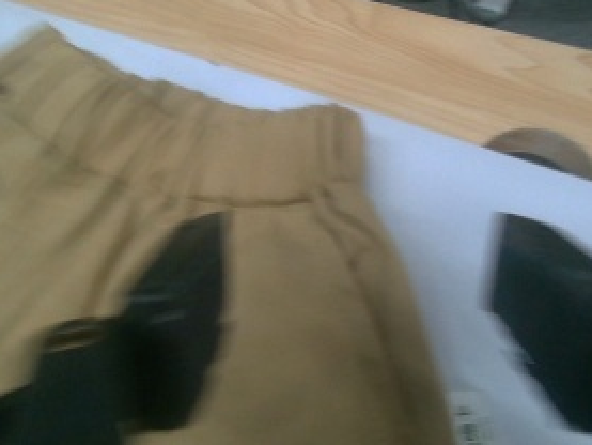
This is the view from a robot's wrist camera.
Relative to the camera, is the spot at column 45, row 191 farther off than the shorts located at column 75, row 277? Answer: yep
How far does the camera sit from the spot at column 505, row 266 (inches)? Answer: about 3 in
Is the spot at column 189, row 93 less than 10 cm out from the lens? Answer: nope
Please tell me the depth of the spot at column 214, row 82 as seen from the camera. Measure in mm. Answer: about 217 mm
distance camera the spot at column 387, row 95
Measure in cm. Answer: about 23 cm
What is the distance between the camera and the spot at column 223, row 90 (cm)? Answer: about 21 cm
